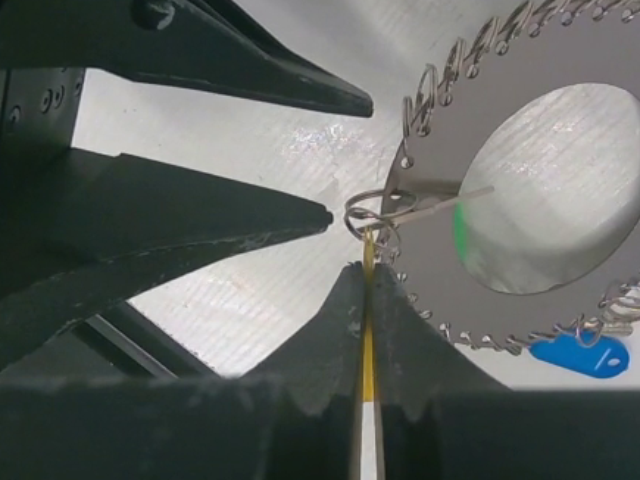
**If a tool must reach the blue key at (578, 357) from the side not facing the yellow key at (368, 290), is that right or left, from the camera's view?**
Right.

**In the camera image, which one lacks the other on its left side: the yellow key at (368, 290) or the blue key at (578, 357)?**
The yellow key.

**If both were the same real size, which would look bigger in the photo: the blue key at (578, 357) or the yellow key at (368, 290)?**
The yellow key.

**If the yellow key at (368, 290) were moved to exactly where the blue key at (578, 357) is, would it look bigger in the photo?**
No.

